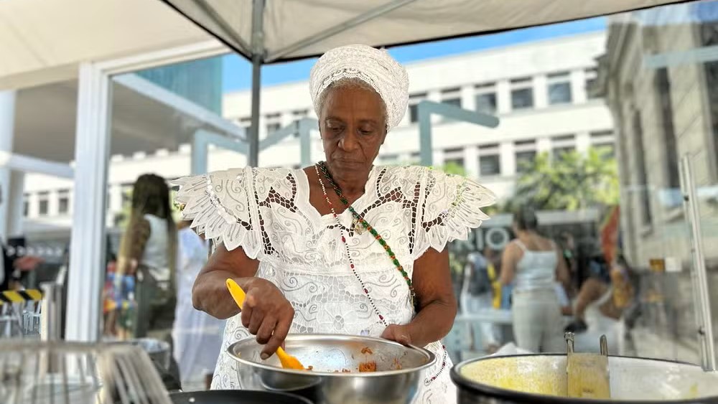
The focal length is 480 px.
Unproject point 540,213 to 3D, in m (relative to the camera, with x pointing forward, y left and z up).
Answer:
(6.49, -2.45, -0.16)

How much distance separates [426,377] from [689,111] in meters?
5.07

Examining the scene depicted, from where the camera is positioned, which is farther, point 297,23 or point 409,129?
point 409,129

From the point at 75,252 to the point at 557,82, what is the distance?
6.23 metres

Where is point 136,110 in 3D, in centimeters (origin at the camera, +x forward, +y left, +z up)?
(431, 200, 82)

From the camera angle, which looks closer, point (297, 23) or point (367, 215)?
point (367, 215)

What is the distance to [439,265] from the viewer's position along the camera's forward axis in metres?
1.24

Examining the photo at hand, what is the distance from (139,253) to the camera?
4.16 m

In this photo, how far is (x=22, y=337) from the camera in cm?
78

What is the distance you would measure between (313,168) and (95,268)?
296 centimetres

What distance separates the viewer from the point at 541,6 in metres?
1.94

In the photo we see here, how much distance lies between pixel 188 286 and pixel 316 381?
362 cm

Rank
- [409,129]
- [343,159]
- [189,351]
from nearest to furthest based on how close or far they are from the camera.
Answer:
[343,159] → [189,351] → [409,129]

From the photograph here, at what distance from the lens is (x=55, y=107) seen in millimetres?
5402

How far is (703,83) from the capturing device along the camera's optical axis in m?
4.39

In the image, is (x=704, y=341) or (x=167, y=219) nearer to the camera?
(x=704, y=341)

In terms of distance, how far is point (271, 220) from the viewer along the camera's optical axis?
1170 mm

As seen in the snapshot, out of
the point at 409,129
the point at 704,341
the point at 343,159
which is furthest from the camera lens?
the point at 409,129

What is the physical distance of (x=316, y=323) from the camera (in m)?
1.12

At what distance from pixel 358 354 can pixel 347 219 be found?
1.26 feet

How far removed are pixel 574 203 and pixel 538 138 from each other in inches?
41.8

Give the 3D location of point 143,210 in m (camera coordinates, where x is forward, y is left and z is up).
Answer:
(4.02, 1.80, -0.07)

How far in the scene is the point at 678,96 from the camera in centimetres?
501
